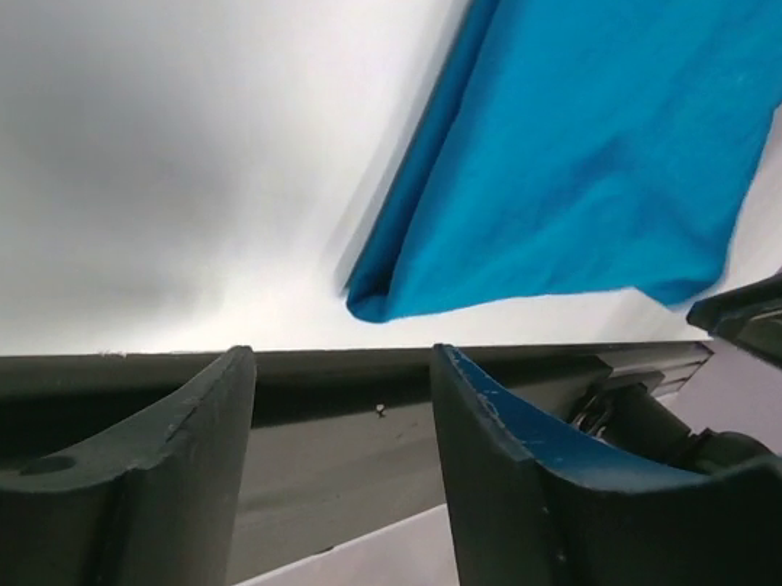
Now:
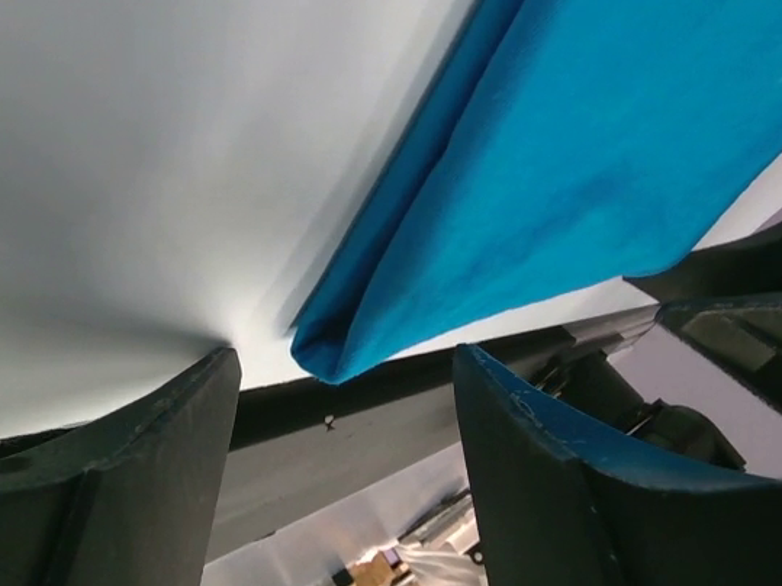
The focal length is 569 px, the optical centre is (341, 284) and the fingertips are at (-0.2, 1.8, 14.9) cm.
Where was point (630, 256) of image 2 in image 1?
[653, 253]
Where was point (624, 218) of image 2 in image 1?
[629, 201]
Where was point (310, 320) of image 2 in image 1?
[361, 275]
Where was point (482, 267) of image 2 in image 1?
[501, 230]
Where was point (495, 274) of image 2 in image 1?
[515, 240]
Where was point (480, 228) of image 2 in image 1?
[495, 192]
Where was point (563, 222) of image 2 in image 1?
[569, 196]
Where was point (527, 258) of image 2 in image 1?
[542, 228]
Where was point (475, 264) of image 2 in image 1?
[494, 226]
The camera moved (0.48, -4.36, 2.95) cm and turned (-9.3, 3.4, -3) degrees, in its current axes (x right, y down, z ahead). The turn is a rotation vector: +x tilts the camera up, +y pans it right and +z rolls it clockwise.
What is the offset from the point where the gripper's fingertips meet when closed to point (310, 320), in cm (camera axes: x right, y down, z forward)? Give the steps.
In image 1: (361, 275)
Lens distortion: small
Corrected for the turn = (361, 275) rotated by (9.3, -3.4, 3) degrees = (330, 182)
Parallax in y = 182 - 320 = -138 px
Pixels from centre = 182 - 284 = -102 px
Depth = (focal length × move down - pixels from centre × move ahead) / parallax = (569 × (-4.36) - (-102) × 2.95) / (-138) = (-2480.84 - (-300.9)) / (-138) = -2179.94 / (-138) = 15.8 cm
Right of the camera = (x - centre x) × depth / focal length = (310 - 341) × 15.8 / 569 = -0.9 cm
Down from the camera = (y - centre y) × depth / focal length = (320 - 284) × 15.8 / 569 = 1.0 cm
Offset = (right, down, depth) - fingertips = (-0.9, 1.0, 15.8) - (-0.2, 1.8, 14.9) = (-0.7, -0.8, 0.9) cm
Between the fingers? maybe
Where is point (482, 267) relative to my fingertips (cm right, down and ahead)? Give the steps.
In image 1: (501, 230)
Lens distortion: small
Corrected for the turn = (501, 230) rotated by (9.3, -3.4, 3) degrees = (474, 144)
Parallax in y = 144 - 267 = -123 px
Pixels from centre = 144 - 284 = -140 px
Depth = (focal length × move down - pixels from centre × move ahead) / parallax = (569 × (-4.36) - (-140) × 2.95) / (-123) = (-2480.84 - (-413)) / (-123) = -2067.84 / (-123) = 16.8 cm
Right of the camera = (x - centre x) × depth / focal length = (482 - 341) × 16.8 / 569 = 4.2 cm
Down from the camera = (y - centre y) × depth / focal length = (267 - 284) × 16.8 / 569 = -0.5 cm
Offset = (right, down, depth) - fingertips = (4.2, -0.5, 16.8) - (-0.2, 1.8, 14.9) = (4.4, -2.3, 1.9) cm
Between the fingers? no
